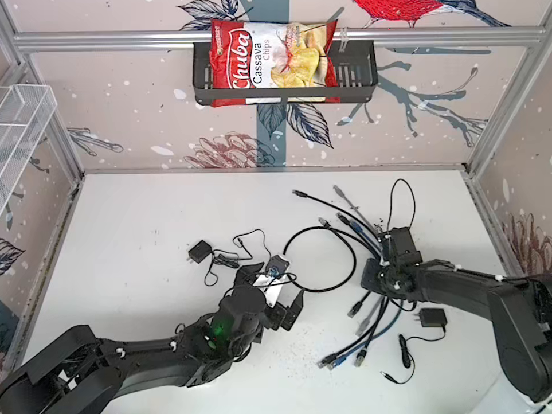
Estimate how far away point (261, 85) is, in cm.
90.9
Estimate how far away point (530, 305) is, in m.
0.538
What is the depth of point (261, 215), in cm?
113.5
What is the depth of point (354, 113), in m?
1.166
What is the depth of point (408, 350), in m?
0.884
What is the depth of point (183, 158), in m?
1.266
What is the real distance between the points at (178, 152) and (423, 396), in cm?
89.0
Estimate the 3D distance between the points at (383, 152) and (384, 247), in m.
0.512
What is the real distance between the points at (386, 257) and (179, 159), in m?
0.711
